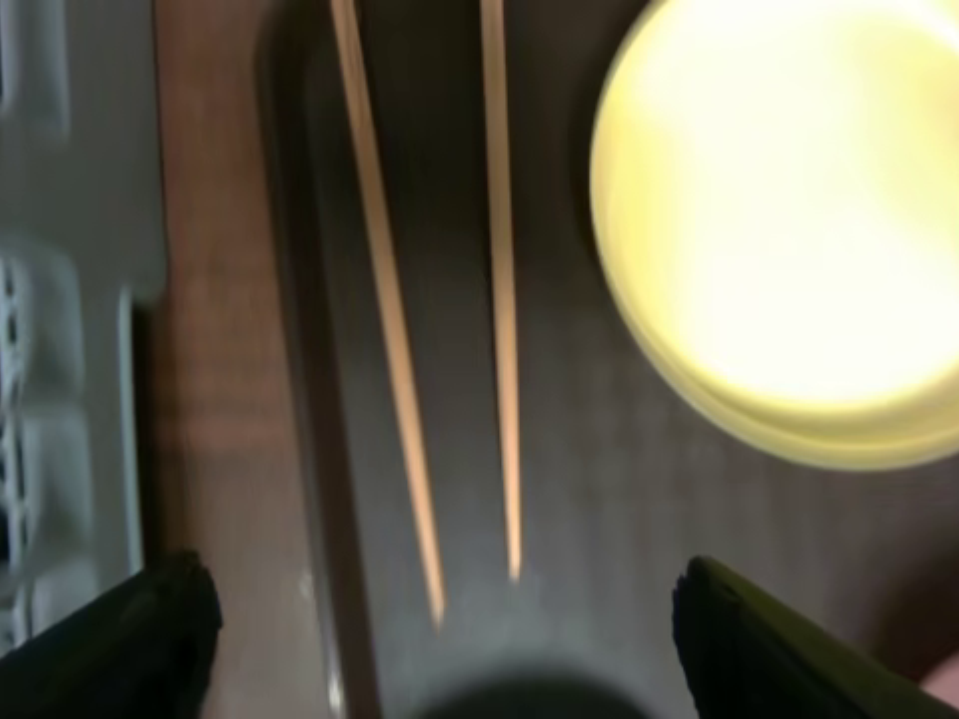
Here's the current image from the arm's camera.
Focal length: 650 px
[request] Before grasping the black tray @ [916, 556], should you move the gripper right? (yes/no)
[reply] yes
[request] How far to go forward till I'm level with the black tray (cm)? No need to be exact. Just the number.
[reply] 11
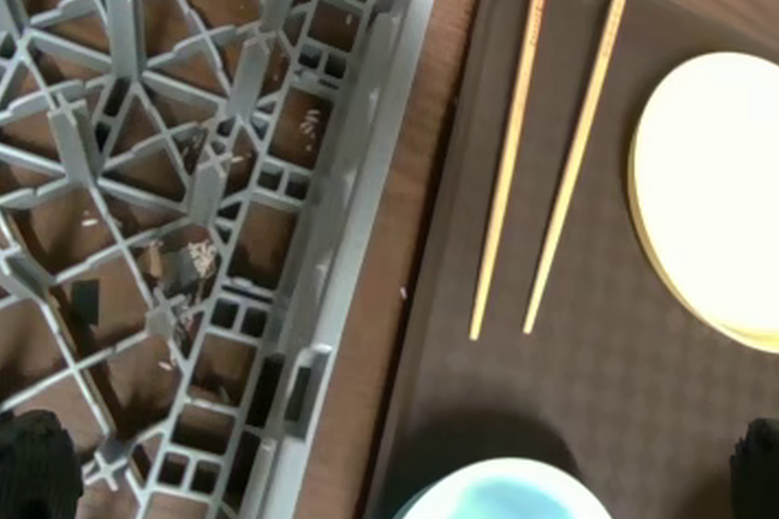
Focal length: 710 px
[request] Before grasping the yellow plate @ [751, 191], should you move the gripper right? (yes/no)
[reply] yes
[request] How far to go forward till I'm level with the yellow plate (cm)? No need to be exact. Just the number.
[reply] 33
